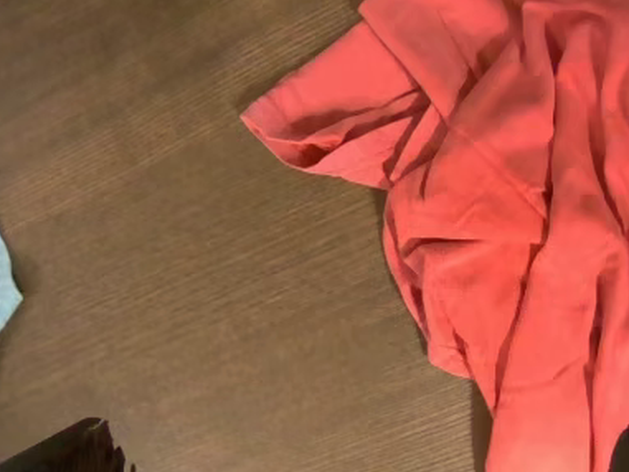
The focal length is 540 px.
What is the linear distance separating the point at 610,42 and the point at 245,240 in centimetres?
22.0

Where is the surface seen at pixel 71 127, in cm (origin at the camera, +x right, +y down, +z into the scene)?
(-14.8, -6.6, 34.5)

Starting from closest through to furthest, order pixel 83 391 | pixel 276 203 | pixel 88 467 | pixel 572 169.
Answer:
1. pixel 88 467
2. pixel 572 169
3. pixel 276 203
4. pixel 83 391

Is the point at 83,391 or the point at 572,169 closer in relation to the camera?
the point at 572,169

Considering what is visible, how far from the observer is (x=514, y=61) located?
0.896ft

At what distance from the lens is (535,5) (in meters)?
0.264

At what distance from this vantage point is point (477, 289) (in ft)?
0.901

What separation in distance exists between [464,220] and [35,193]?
0.263 metres

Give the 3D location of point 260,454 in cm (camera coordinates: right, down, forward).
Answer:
(-3.2, 13.2, 32.2)

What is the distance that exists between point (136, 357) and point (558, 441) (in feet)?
0.820

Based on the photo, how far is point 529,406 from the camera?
10.67 inches

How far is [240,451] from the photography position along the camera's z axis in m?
0.324

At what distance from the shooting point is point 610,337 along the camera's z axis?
25.8cm

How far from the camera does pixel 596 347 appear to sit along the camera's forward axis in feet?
0.868

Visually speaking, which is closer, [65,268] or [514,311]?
[514,311]

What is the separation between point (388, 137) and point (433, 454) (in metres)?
0.183

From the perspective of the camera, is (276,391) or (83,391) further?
(83,391)

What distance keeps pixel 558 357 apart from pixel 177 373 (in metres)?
0.221

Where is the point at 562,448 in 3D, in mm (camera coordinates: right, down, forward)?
(132, 113, 270)

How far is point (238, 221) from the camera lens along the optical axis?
1.061ft

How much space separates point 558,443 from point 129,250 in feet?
0.887

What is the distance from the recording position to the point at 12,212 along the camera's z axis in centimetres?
35.3

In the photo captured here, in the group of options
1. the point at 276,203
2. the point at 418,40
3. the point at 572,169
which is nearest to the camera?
the point at 572,169
